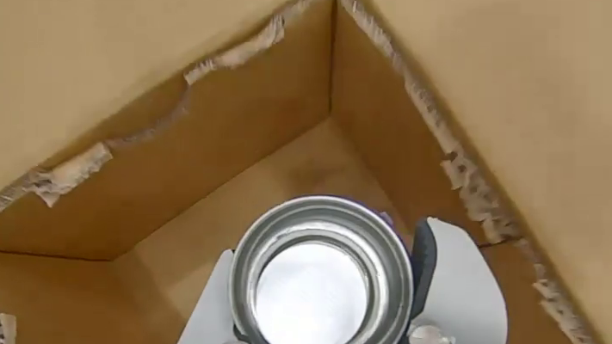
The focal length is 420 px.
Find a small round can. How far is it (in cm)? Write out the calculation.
Location: (325, 267)
Edge pixels: (230, 288), (412, 288)
Apparent size = 412 − 230 = 182 px
Actual size ≈ 4.3 cm
Depth = focal length × actual size / apparent size = 420 × 4.3 / 182 = 9.9 cm
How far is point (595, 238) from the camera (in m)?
0.18
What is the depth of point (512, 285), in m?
0.21
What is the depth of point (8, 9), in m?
0.17
